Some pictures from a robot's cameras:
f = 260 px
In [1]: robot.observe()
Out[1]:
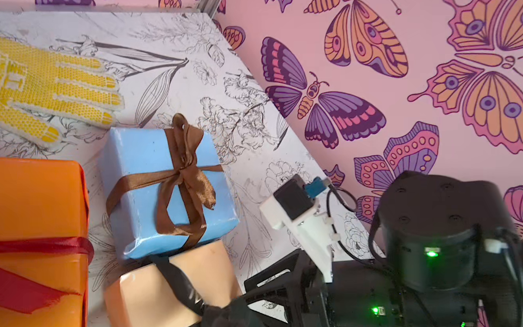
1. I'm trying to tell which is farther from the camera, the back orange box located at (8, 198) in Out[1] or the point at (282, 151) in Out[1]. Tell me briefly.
My answer is the point at (282, 151) in Out[1].
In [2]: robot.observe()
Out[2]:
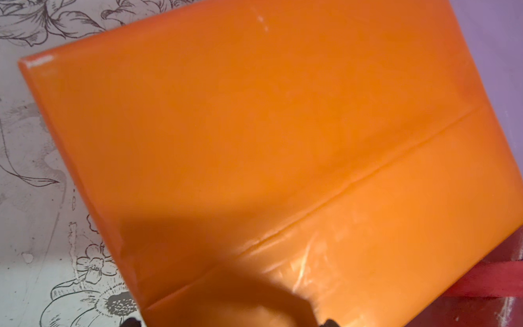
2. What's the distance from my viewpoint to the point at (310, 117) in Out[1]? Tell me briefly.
670 mm, roughly.
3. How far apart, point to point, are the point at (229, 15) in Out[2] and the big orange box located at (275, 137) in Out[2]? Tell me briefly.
It comes to 45 mm.
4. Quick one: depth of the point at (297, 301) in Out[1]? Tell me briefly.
Approximately 238 mm.
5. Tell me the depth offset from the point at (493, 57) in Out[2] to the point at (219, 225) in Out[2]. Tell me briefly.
That's about -112 mm.
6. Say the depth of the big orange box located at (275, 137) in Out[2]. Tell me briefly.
96 mm.
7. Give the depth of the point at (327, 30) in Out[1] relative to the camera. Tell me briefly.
Looks like 589 mm.
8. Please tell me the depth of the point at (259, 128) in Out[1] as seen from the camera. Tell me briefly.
Roughly 578 mm.
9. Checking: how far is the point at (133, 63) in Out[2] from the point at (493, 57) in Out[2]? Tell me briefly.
Estimated: 222 mm.
